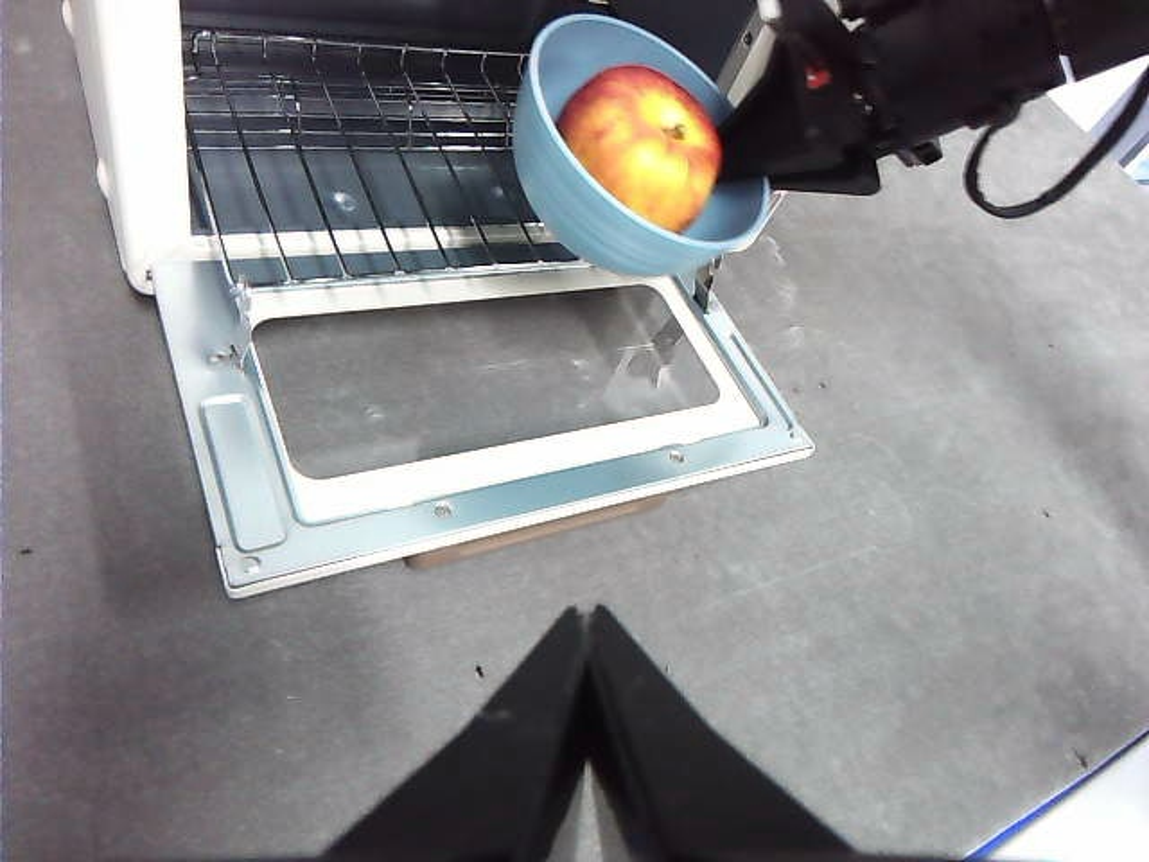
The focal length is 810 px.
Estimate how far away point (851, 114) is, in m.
0.337
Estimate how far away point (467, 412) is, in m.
0.425
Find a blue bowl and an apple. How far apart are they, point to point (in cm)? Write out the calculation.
Blue bowl: pixel (580, 45), depth ≈ 37.2 cm
Apple: pixel (636, 130), depth ≈ 35.1 cm
Offset across the image ≈ 5.2 cm
Depth offset = 37.2 - 35.1 = 2.1 cm
Total distance = sqrt(offset across the image^2 + depth offset^2) = sqrt(5.2^2 + 2.1^2) = 5.6 cm
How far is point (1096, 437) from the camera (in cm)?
60.6
